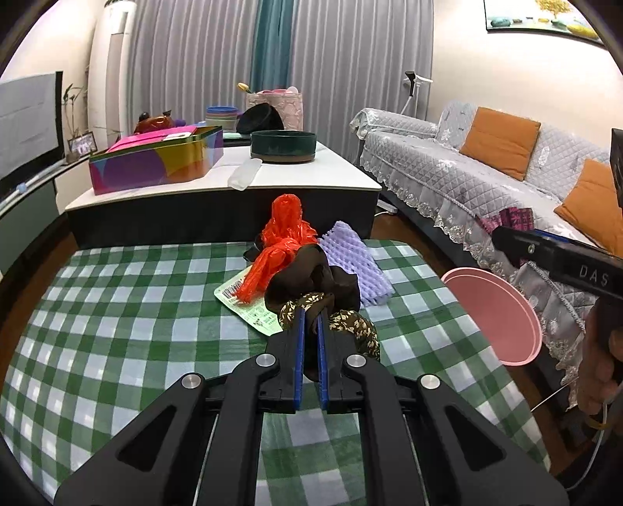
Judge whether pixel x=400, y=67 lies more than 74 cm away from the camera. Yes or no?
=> Yes.
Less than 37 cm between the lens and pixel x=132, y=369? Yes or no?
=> Yes.
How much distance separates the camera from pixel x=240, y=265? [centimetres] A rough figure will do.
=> 34 cm.
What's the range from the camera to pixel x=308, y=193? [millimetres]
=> 356 mm.
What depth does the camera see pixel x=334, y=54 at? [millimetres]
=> 1596 mm.
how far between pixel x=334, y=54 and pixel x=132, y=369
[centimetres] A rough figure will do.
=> 241 cm.
